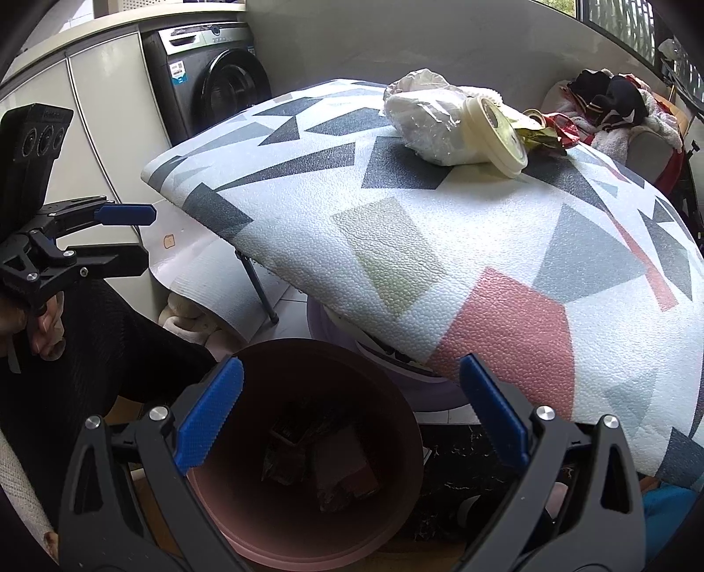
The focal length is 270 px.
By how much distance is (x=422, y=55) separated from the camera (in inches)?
32.17

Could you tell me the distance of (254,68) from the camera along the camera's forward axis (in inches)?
32.19

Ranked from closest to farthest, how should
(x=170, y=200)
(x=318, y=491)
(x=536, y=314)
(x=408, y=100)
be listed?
(x=536, y=314)
(x=408, y=100)
(x=170, y=200)
(x=318, y=491)

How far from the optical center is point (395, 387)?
0.835ft

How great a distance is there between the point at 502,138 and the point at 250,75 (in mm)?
1124

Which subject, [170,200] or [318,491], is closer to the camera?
[170,200]

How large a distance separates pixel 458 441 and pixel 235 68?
4.549ft

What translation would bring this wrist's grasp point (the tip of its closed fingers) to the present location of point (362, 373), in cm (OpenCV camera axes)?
(1.0, 6.0, 14.6)

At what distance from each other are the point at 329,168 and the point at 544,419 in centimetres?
23.8

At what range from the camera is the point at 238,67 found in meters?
0.746

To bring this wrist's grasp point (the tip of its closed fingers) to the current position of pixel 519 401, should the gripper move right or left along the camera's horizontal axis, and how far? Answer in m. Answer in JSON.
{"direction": "right", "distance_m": 0.056}

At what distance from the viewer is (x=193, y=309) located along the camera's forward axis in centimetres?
64.8

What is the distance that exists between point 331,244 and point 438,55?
1192 mm

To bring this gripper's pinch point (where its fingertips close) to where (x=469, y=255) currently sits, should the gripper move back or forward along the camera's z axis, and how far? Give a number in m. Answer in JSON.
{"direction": "forward", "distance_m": 0.021}

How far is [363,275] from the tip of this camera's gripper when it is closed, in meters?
0.044

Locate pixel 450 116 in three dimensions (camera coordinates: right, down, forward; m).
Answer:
(0.083, -0.139, 0.186)

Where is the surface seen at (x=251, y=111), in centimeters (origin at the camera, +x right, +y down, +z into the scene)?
(-20.3, -34.2, 44.2)

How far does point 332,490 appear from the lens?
0.300 meters

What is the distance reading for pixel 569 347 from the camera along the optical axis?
0.104m

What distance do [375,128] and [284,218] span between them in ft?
0.667

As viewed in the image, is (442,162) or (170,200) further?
(170,200)

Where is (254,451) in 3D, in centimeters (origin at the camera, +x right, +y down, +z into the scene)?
(-14.4, 25.0, 32.3)

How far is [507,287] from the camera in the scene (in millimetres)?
132

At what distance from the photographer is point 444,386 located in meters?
0.409

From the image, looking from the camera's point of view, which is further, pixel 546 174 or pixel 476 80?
pixel 476 80

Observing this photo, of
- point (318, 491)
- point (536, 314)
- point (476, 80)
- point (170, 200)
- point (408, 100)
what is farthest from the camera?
point (476, 80)

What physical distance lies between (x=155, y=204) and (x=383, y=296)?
0.809 metres
